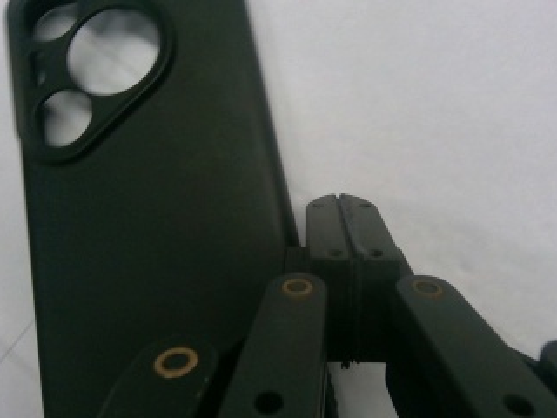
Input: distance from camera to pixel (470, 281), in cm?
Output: 10.4 cm
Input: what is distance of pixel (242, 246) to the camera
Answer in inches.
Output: 3.7 in
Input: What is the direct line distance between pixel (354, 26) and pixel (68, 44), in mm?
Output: 86 mm
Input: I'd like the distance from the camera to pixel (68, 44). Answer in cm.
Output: 11.3 cm
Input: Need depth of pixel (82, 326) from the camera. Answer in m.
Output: 0.096 m
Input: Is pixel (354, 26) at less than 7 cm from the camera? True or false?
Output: False
